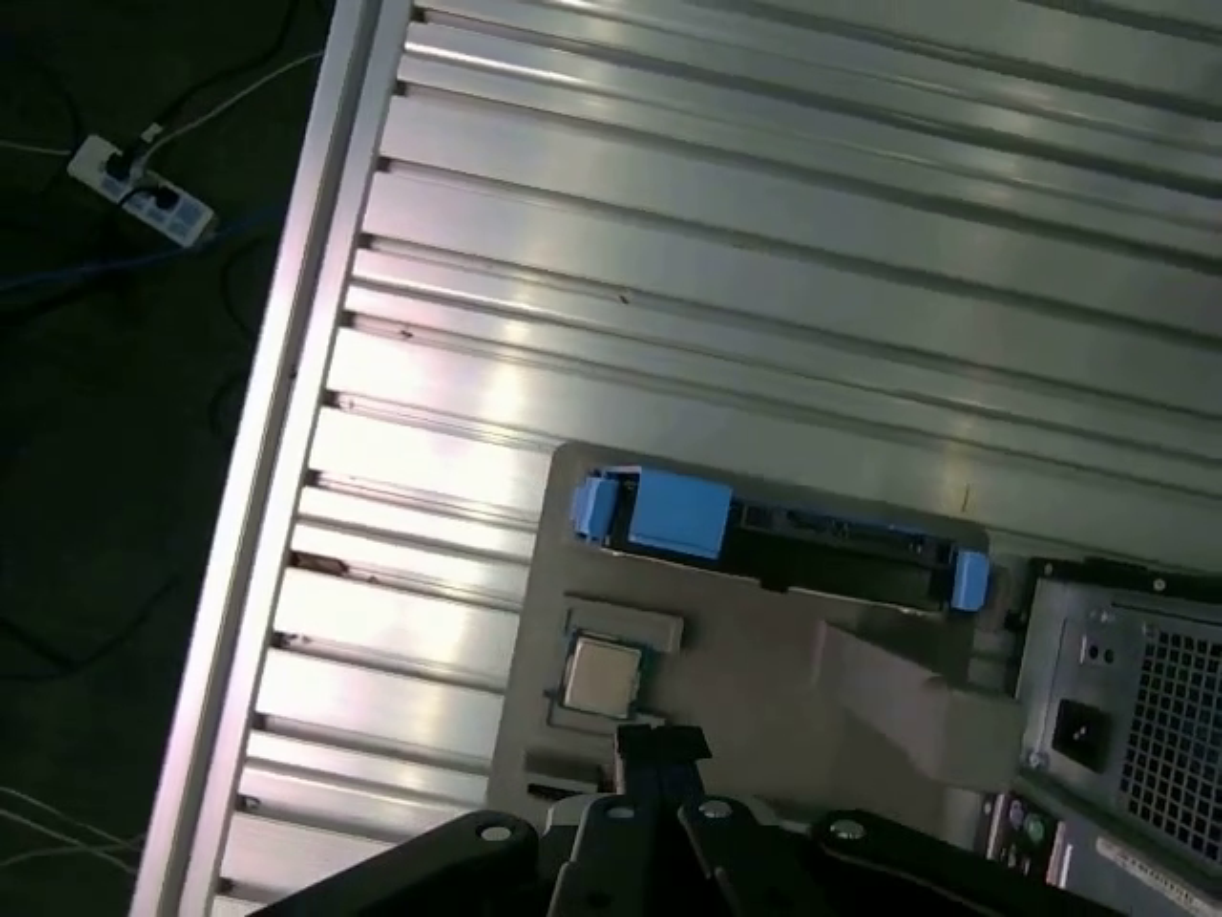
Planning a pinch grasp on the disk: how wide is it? My estimate is 0.026 m.
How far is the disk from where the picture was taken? I'd estimate 0.212 m.
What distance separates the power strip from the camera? The power strip sits about 1.168 m away.
